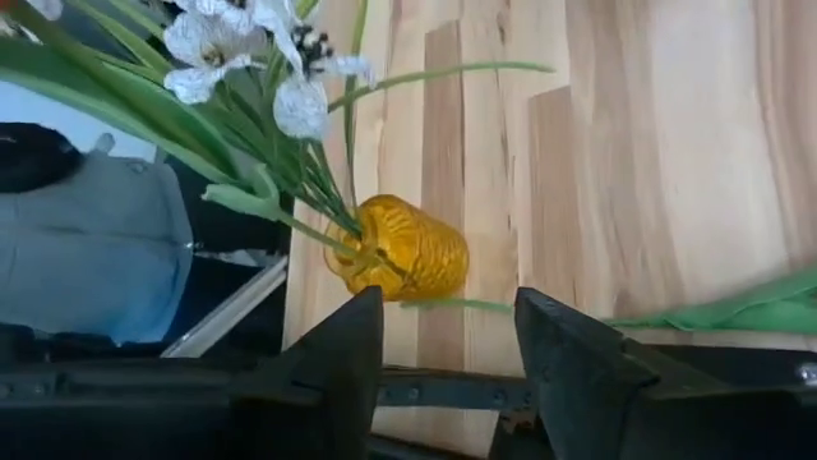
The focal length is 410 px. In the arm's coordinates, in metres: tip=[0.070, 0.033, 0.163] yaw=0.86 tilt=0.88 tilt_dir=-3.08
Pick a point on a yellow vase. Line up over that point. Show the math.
Yellow vase: at (402, 249)
Where the gripper would land: (630, 313)
Gap right in the image ≈ -0.110 m
Gap up in the image ≈ 0.039 m
Image right, in the arm's axes = (cos(yaw), sin(yaw)) = (cos(0.86), sin(0.86)) = (0.652, 0.758)
Image up, in the arm's axes = (-sin(yaw), cos(yaw)) = (-0.758, 0.652)
Move = gap right × image right + gap up × image up = -0.110 × (0.652, 0.758) + 0.039 × (-0.758, 0.652) = (-0.101, -0.058) m
Target = tip + move = (0.070, 0.033) + (-0.101, -0.058) = (-0.031, -0.025) m
Distance to move = √((-0.101)² + (-0.058)²) = 0.116 m
Already lined up (within 0.02 m)? 0.116 ≥ 0.02, so no
